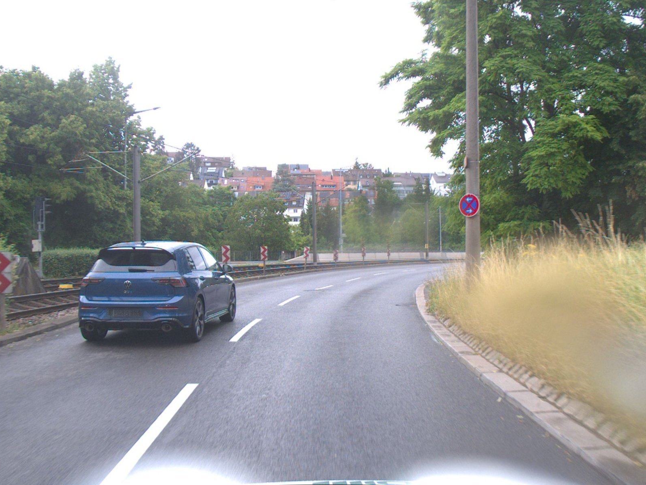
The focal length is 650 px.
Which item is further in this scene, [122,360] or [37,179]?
[37,179]

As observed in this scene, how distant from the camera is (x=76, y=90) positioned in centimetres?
4695

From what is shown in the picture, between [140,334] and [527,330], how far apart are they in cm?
491

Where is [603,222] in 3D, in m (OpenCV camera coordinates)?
(10.29, -0.71, 23.81)

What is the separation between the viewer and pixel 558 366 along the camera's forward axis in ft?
20.3

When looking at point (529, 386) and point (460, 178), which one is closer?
point (529, 386)

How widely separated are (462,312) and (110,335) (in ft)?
17.8

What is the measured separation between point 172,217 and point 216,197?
16.4m

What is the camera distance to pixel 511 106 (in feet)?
80.5

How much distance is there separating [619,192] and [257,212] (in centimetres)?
5052

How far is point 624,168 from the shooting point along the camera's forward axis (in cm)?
2236

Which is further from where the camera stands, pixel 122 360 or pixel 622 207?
pixel 622 207

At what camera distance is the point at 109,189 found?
4861cm

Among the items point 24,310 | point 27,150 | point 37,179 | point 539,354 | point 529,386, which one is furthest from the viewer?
point 27,150

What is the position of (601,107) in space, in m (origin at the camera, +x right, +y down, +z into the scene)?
(9.40, -4.33, 21.87)

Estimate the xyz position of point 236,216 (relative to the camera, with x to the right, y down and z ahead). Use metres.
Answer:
(-8.88, -2.54, 66.89)

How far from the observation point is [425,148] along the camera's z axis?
25606 millimetres

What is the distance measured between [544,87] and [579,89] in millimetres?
2406

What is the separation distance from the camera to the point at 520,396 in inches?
250

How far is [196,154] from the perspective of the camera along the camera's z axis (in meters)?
26.3

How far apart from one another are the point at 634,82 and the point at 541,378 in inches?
753

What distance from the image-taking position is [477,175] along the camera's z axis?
2613 centimetres

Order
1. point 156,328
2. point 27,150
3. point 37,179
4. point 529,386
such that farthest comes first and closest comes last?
point 27,150 → point 37,179 → point 156,328 → point 529,386
